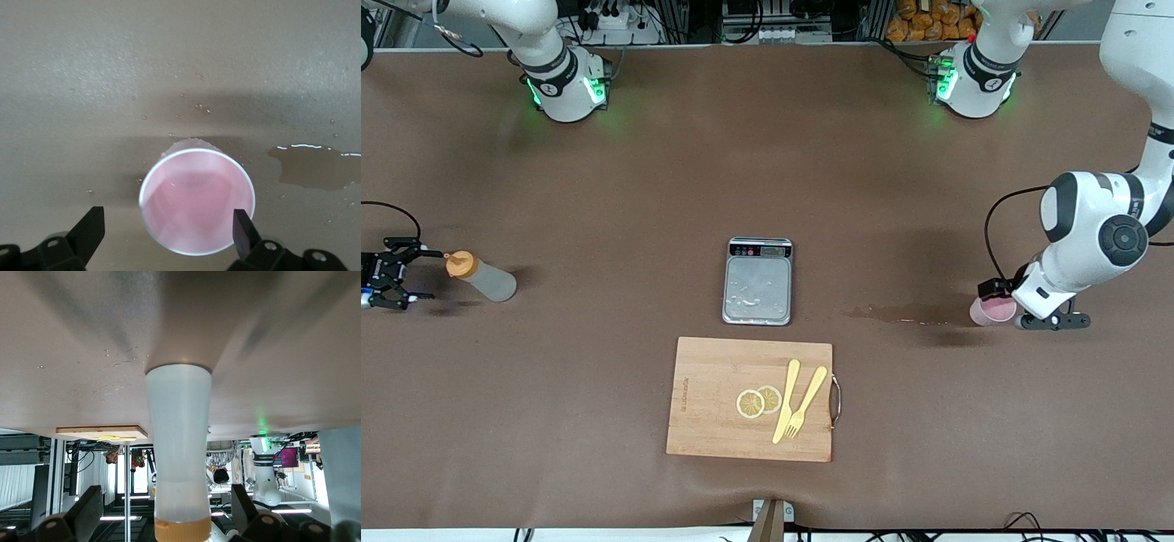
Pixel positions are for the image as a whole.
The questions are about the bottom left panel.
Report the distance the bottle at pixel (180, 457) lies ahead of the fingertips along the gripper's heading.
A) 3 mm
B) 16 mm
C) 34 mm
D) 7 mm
C

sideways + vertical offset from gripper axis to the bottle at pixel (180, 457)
10 mm right and 11 mm up

